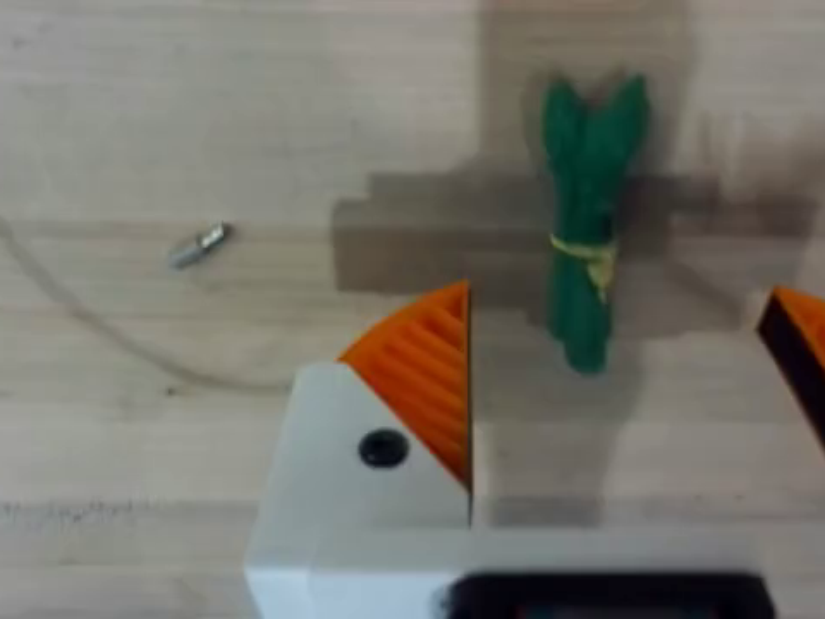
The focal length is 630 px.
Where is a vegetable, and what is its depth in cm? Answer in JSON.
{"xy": [590, 214], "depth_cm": 20.8}
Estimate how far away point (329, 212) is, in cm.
21.8
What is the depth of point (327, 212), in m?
0.22
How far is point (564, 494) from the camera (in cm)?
29.3
